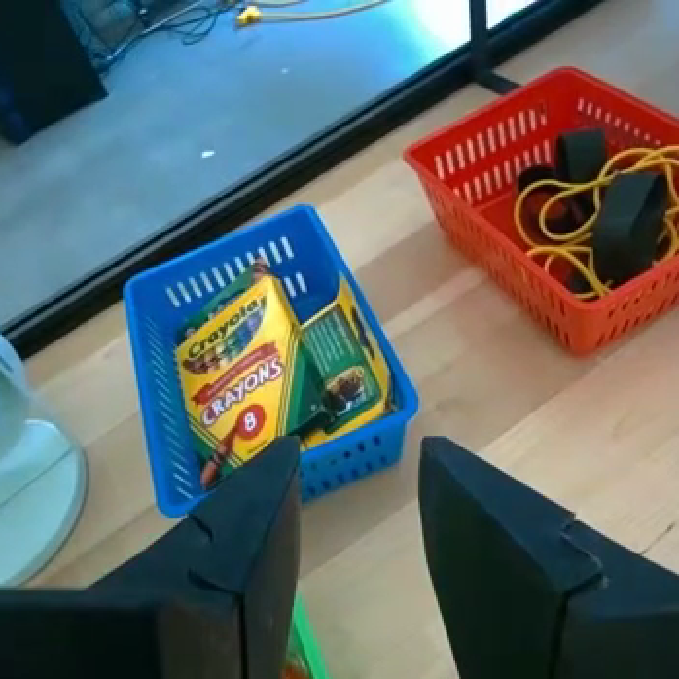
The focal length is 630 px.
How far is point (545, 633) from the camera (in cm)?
6.2
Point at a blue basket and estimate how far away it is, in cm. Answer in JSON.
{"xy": [286, 240], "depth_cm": 35.3}
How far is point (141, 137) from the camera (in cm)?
229.8
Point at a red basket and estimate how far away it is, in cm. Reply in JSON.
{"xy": [469, 162], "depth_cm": 36.8}
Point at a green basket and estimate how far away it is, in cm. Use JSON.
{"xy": [304, 644], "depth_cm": 20.6}
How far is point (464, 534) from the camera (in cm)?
8.3
